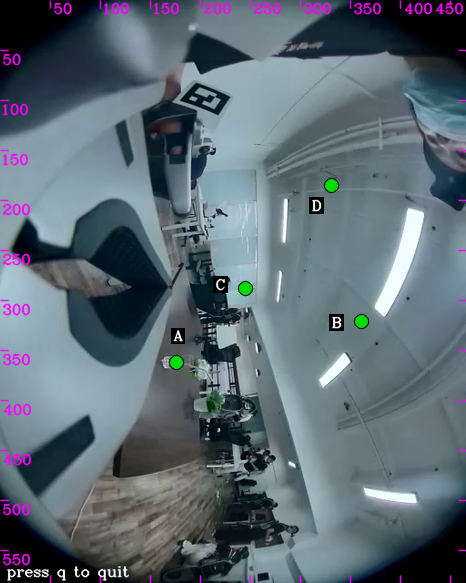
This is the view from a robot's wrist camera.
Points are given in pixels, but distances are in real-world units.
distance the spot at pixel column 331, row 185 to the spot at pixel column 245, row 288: 4.66 metres.
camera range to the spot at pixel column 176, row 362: 0.55 metres.
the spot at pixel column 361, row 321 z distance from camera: 2.25 metres.
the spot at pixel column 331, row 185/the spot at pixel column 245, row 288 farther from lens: The spot at pixel column 245, row 288.
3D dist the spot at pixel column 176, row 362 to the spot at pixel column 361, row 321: 3.38 metres.
